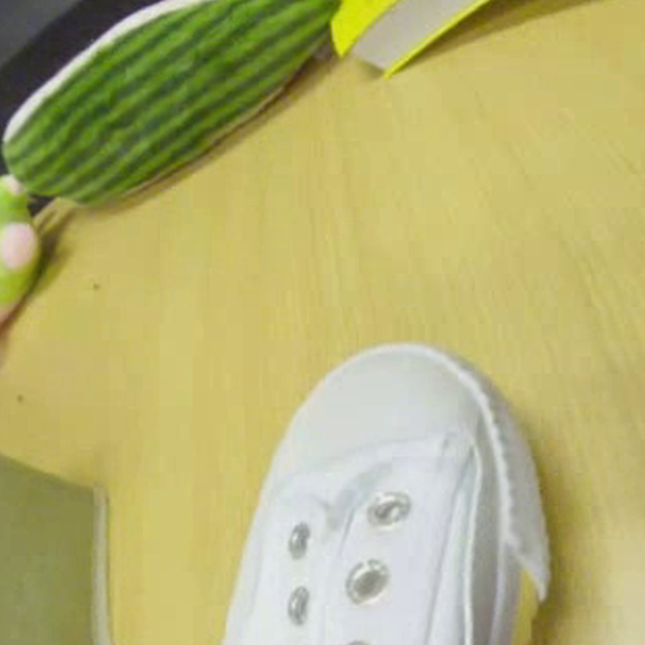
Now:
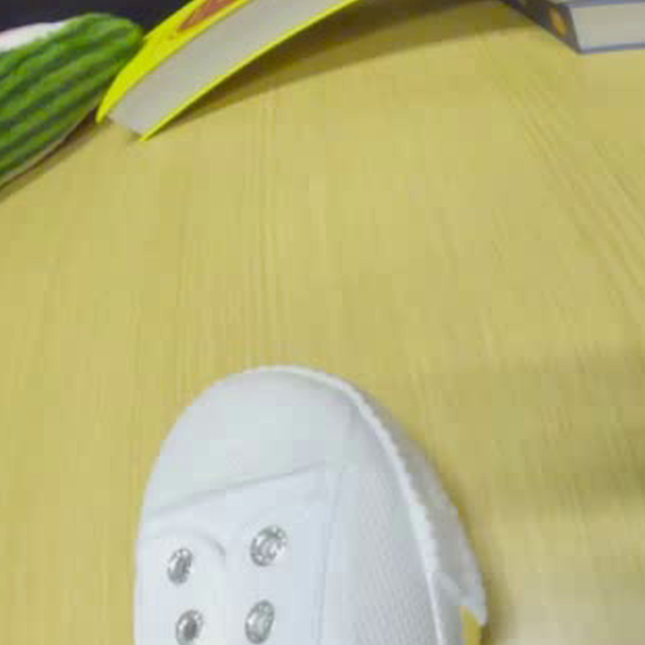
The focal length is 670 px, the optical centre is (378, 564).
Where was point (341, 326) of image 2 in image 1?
out of view
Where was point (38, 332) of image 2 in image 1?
[361, 239]
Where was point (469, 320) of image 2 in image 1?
out of view
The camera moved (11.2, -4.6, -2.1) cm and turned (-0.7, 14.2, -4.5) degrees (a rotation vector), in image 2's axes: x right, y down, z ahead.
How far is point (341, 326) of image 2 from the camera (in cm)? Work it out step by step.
Match in image 1: out of view, so can't triangulate
Estimated depth ≈ 22.9 cm
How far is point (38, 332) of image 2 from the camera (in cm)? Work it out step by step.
Match in image 1: (361, 239)
Lens distortion: too large to triangulate
Estimated depth ≈ 29.1 cm
